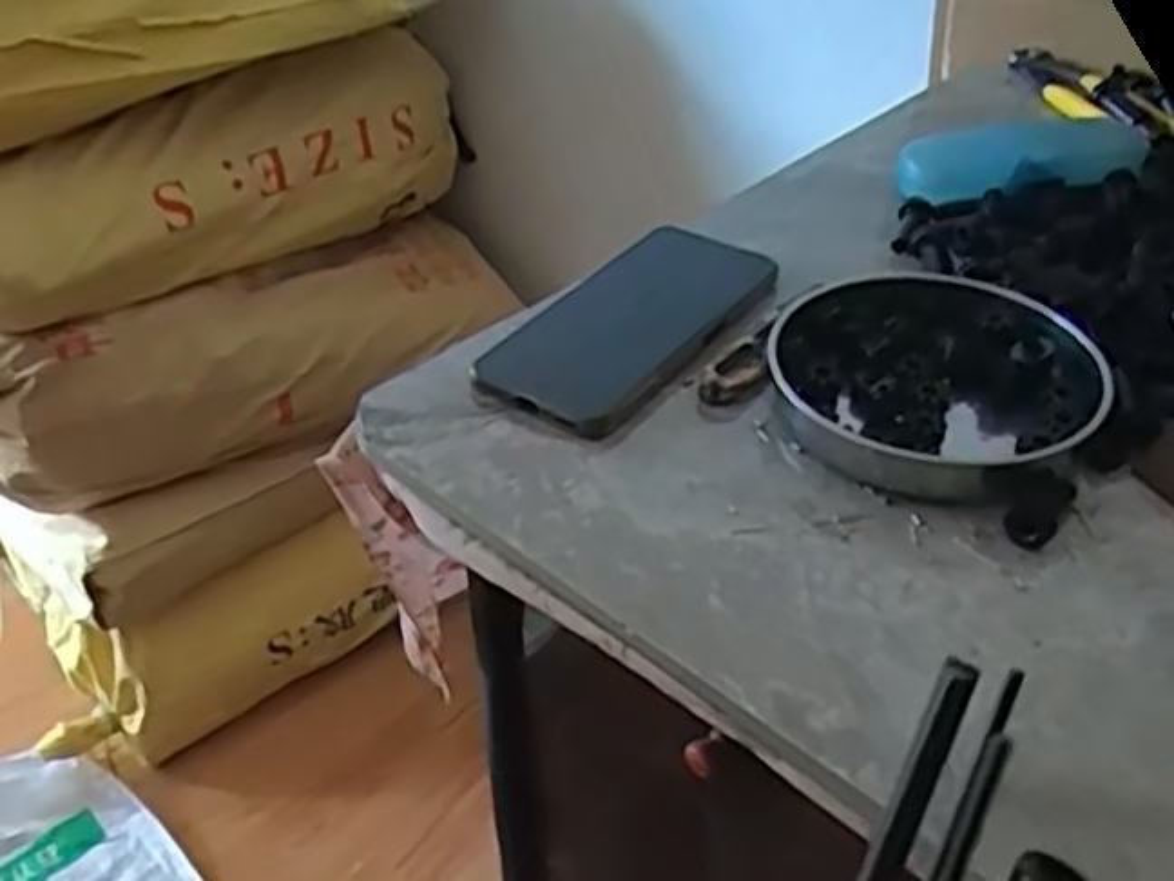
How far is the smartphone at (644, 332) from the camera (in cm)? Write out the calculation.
Edge pixels: (473, 386), (775, 264)
Physical size across the view ~ 16.0 cm
Size in the image = sqrt((775 - 473)**2 + (386 - 264)**2) = 326 px
Focal length ~ 1110 px
Distance from the camera = focal length * physical size / size in the image = 1110 * 16.0 / 326 = 54.5 cm
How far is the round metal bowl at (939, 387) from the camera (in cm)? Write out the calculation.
Edge pixels: (773, 385), (1115, 385)
Physical size across the view ~ 15.3 cm
Size in the image = 1115 - 773 = 342 px
Distance from the camera = focal length * physical size / size in the image = 1110 * 15.3 / 342 = 49.7 cm
